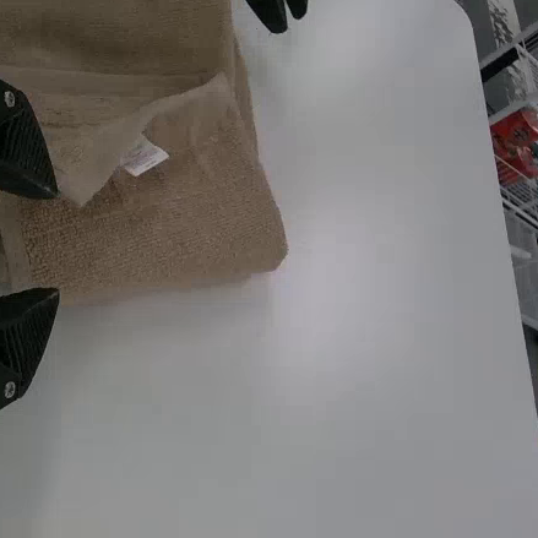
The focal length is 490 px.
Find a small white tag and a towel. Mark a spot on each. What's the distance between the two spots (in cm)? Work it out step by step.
Small white tag: pixel (146, 157), depth ≈ 29.1 cm
Towel: pixel (115, 42), depth ≈ 30.7 cm
Offset in the image plane ≈ 8.0 cm
Depth offset = 30.7 - 29.1 = 1.6 cm
Straight-line distance = √(offset in the image plane² + depth offset²) = √(8.0² + 1.6²) = 8.2 cm
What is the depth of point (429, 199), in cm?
48.7
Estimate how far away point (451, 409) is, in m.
0.379
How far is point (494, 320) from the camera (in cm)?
45.7
